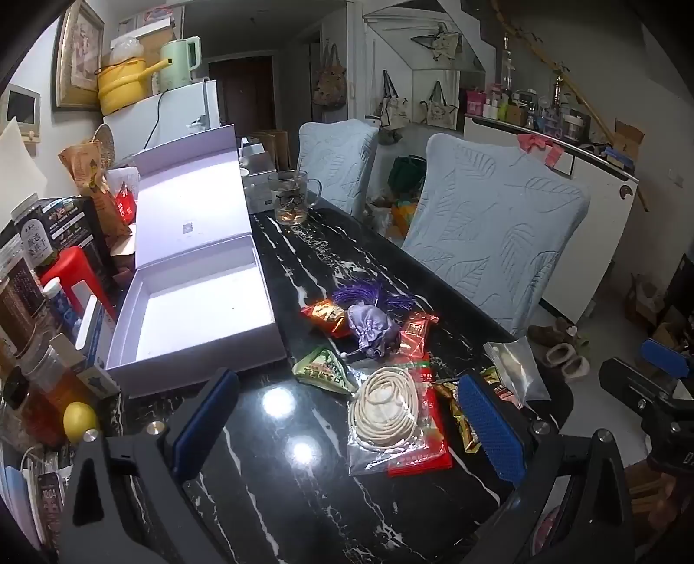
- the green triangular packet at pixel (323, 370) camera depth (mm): 258
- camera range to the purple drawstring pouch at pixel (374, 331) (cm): 27.0
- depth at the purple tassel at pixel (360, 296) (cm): 36.8
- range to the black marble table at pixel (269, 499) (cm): 17.4
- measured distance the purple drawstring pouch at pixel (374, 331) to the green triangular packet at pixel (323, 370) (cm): 6.5
